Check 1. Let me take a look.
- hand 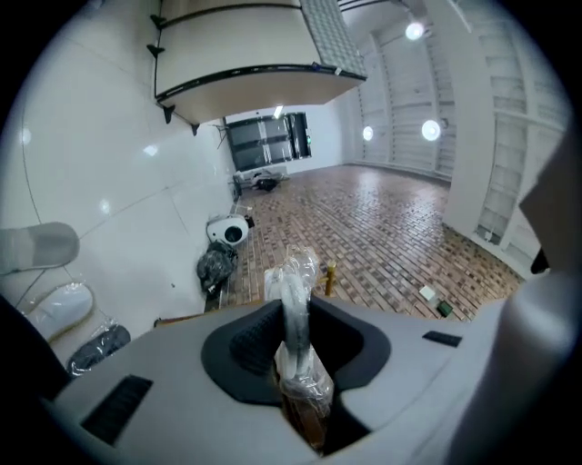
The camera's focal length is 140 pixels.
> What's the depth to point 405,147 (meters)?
3.58 meters.
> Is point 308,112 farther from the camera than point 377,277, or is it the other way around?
Point 308,112.
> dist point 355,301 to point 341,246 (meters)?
0.54 meters.
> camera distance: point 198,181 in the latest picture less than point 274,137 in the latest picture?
Yes.
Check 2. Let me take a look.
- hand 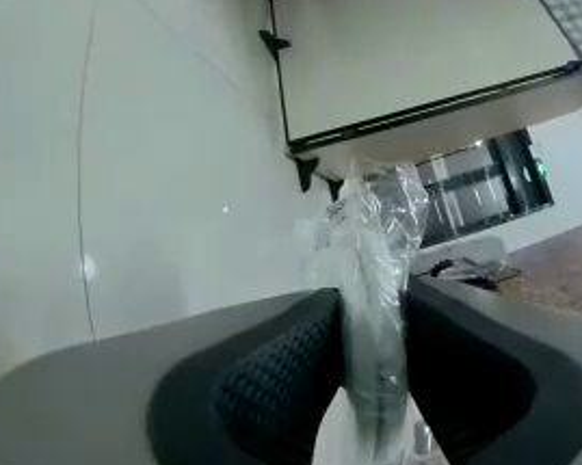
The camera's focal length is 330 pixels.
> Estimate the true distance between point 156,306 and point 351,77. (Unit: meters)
1.10 meters.
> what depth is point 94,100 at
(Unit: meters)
0.42 meters.
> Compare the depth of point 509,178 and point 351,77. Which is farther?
Point 509,178.
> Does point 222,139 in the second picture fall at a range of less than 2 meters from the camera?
Yes.
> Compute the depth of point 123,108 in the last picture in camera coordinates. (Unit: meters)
0.48 meters.
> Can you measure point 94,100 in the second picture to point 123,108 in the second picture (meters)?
0.06 meters.
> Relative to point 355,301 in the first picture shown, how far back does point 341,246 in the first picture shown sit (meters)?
0.46 meters.
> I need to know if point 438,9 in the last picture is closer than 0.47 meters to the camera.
No.
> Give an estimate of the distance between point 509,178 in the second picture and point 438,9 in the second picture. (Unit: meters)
4.85 meters.
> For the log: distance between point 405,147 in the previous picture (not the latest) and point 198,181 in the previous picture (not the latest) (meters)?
5.97 meters.
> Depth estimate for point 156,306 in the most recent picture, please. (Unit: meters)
0.50 meters.
